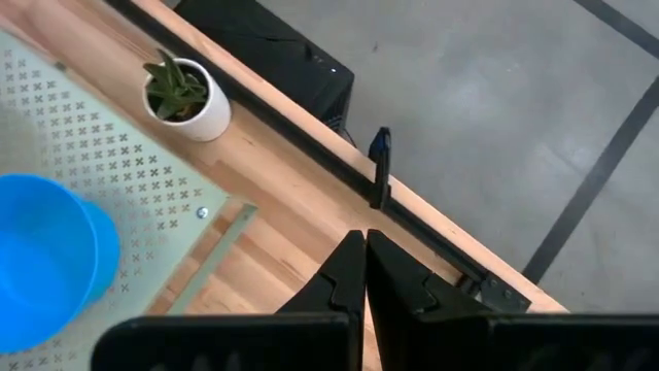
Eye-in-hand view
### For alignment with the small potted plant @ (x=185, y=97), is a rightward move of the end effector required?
no

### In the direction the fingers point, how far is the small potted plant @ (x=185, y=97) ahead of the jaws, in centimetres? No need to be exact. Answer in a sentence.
Only counting the approach direction, the small potted plant @ (x=185, y=97) is forward of the fingertip plane by 27 centimetres.

